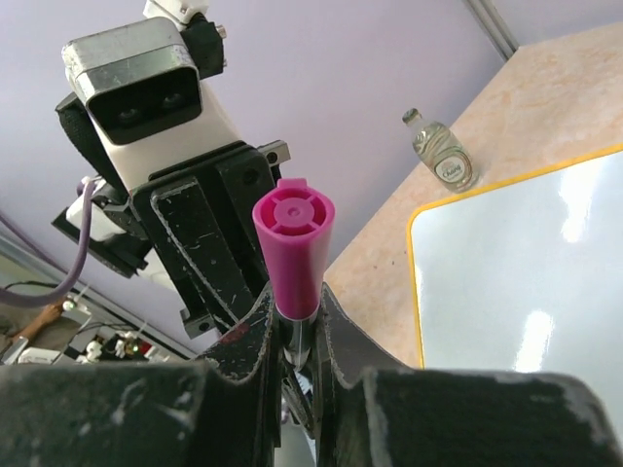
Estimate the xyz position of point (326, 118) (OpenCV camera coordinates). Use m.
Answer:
(0.033, -0.258, 0.828)

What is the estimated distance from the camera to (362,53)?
0.81m

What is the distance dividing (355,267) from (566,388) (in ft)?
2.46

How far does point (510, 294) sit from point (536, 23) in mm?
743

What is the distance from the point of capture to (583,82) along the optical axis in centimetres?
61.4

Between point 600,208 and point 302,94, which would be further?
point 302,94

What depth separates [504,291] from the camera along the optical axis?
31.4cm

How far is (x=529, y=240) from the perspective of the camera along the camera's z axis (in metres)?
0.30

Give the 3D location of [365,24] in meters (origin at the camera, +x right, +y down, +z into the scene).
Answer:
(0.114, -0.447, 0.797)

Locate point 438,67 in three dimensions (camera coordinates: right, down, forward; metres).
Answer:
(0.290, -0.386, 0.863)

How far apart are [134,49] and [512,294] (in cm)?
30.8

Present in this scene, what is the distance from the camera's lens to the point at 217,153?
0.599 ft

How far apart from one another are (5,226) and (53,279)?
0.13 m

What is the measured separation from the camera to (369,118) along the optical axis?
2.797ft

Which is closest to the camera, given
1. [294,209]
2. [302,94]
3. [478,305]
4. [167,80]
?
[294,209]

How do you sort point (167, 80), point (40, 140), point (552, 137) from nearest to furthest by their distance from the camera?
point (167, 80) < point (552, 137) < point (40, 140)

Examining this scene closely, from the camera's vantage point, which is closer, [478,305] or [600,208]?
[600,208]

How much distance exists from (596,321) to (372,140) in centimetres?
66.9

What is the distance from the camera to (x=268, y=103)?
78.8cm

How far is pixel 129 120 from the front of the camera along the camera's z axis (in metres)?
0.16

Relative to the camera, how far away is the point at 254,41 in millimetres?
750
